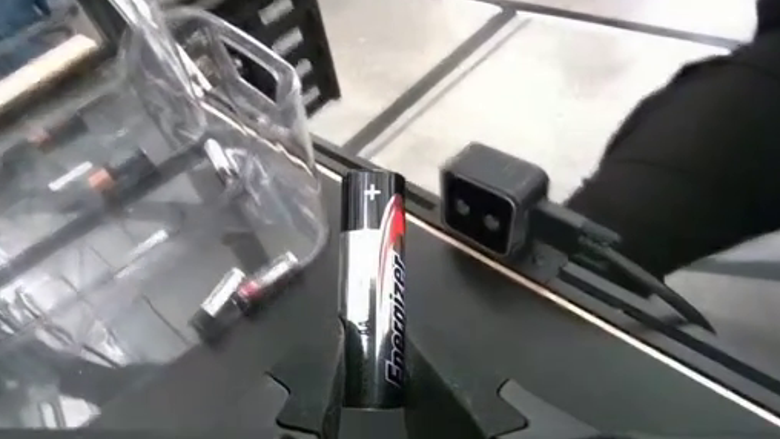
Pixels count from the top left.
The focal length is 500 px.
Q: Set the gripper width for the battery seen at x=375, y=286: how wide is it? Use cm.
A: Best guess: 1.3 centimetres.
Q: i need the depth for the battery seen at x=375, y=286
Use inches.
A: About 4.0 inches from the camera.
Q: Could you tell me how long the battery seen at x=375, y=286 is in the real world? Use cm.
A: Around 5.0 centimetres, longest side.
